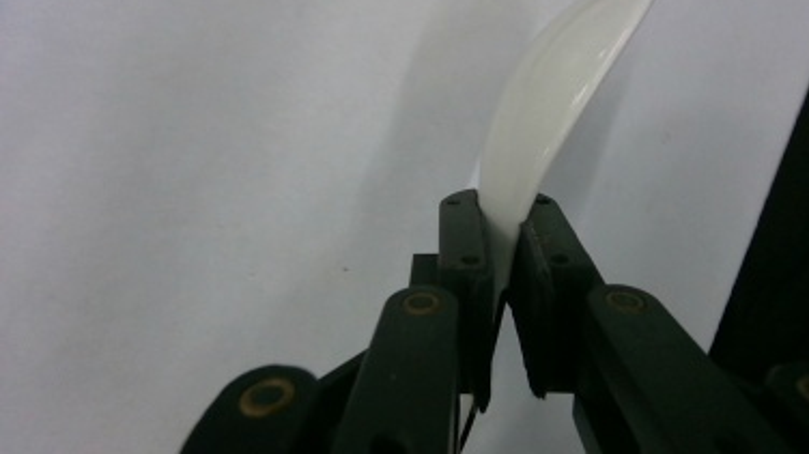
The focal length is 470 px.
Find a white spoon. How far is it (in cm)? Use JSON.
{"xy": [575, 50], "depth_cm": 8.3}
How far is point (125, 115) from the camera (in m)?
0.12
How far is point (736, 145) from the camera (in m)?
0.14
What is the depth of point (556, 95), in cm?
8.6
